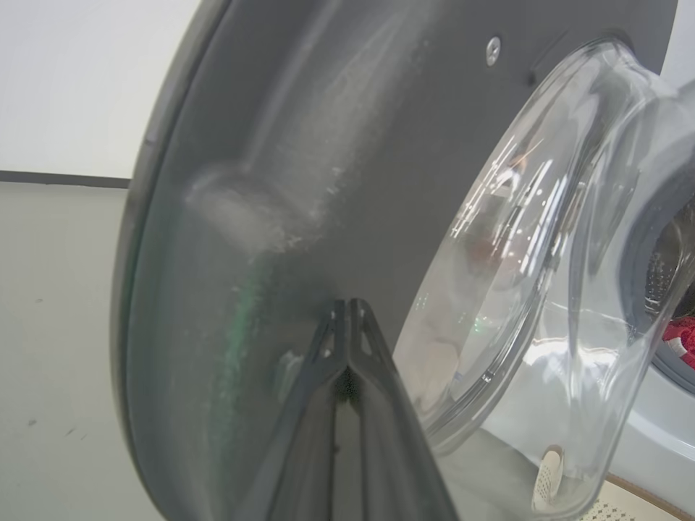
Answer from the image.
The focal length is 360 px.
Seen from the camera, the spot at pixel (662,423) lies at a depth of 437 millimetres.
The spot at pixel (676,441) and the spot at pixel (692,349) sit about 119 millimetres from each other.
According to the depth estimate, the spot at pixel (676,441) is 429 millimetres from the camera.
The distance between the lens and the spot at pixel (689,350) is 421 millimetres.
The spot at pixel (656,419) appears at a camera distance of 440 millimetres.
